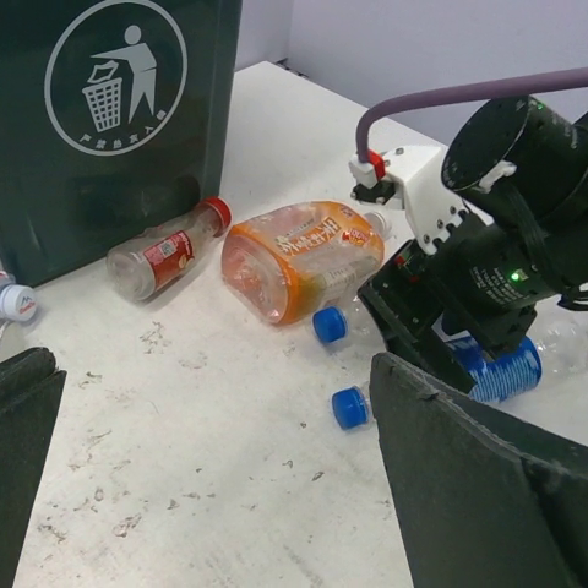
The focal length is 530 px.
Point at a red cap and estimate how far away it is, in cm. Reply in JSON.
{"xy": [212, 202], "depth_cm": 57.3}
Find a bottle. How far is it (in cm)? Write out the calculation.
Pixel: (151, 257)
Edge pixels: (160, 225), (185, 272)
Span in the image = √((185 - 160)² + (272 - 225)²) = 53 px
True span ≈ 5.2 cm
Distance = focal length · true span / span in the image = 530 · 5.2 / 53 = 52.0 cm
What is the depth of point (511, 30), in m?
0.660
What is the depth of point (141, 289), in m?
0.497
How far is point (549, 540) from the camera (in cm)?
6.4
